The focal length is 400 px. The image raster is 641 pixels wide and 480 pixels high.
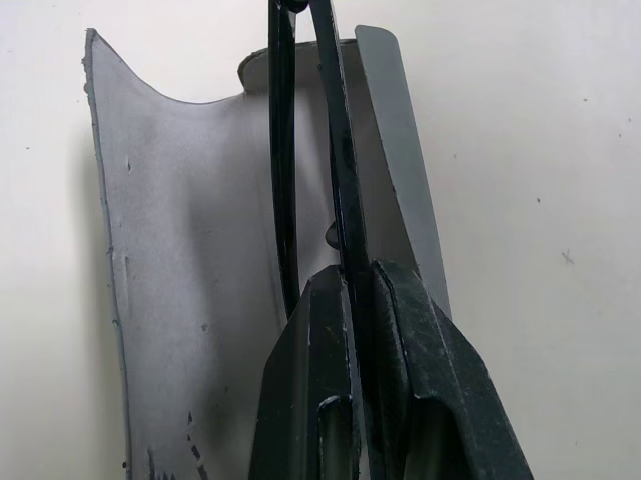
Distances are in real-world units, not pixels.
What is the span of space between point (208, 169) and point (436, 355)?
0.100 meters

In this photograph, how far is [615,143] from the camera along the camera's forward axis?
14.4 cm

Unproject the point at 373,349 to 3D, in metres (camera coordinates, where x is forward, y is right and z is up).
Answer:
(0.080, 0.011, -0.022)

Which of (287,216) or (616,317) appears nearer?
(287,216)

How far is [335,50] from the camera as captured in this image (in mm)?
89

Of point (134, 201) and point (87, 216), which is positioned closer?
point (134, 201)

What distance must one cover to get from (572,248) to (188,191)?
0.437 ft

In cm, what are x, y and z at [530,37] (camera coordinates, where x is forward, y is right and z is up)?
(15.2, 8.2, 8.0)

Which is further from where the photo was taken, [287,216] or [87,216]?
[87,216]

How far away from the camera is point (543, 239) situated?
0.139 meters

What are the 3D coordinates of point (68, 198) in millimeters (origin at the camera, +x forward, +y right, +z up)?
(138, -89, 16)

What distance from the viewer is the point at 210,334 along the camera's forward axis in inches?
4.56

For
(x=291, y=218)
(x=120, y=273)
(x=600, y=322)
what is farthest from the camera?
(x=600, y=322)

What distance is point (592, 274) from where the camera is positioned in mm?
136

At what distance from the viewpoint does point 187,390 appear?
104mm

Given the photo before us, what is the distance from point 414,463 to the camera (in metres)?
0.063

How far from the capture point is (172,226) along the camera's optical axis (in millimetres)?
119

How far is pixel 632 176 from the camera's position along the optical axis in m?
0.142

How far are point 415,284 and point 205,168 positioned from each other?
0.086m

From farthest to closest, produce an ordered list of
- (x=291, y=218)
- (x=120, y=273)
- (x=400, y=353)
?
(x=291, y=218)
(x=120, y=273)
(x=400, y=353)

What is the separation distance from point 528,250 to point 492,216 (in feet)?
0.056

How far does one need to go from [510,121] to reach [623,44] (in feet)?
0.182

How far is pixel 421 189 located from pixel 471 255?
3.0 cm
